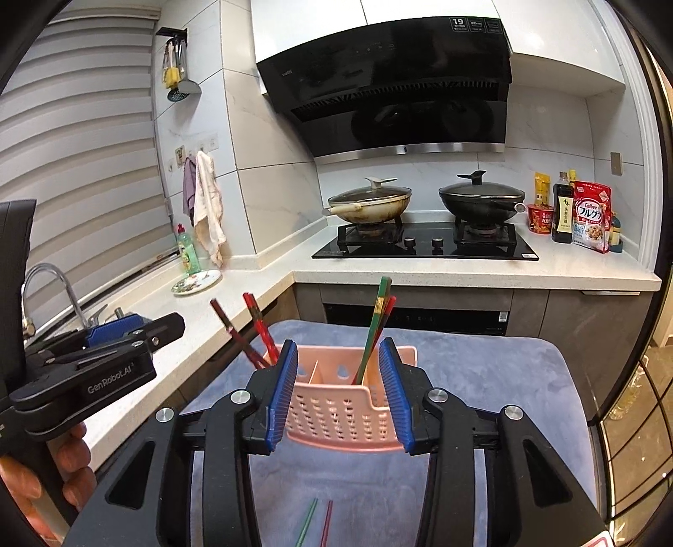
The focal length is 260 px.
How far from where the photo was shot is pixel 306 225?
1.175 meters

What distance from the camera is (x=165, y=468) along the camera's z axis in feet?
0.146

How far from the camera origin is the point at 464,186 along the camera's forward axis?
76.8 centimetres

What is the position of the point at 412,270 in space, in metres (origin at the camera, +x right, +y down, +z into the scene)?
(0.203, -0.035, 0.689)

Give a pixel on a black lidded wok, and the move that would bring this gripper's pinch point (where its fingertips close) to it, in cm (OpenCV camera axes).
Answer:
(482, 202), offset (43.5, -28.0, 54.8)

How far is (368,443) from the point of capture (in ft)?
0.990

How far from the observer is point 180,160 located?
2.705 ft

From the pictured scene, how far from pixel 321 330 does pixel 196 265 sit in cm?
69.9

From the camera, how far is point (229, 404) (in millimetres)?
73

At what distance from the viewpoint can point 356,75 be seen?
0.685 meters

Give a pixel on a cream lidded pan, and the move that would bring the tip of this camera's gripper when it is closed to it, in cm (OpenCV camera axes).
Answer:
(370,204), offset (10.7, -29.6, 70.5)

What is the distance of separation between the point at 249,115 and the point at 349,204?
502mm

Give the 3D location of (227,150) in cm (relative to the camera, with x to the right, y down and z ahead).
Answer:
(-36.6, -44.1, 72.9)

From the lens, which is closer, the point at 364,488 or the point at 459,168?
the point at 364,488

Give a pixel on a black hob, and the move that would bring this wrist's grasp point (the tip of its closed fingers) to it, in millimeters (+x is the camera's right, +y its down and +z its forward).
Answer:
(425, 246), offset (289, -157, 700)

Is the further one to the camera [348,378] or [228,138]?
[228,138]

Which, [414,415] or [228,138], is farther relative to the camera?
[228,138]

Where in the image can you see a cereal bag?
(592, 221)

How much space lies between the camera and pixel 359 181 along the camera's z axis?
120.1cm

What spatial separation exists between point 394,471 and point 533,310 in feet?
1.988

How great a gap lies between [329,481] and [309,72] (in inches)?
43.47
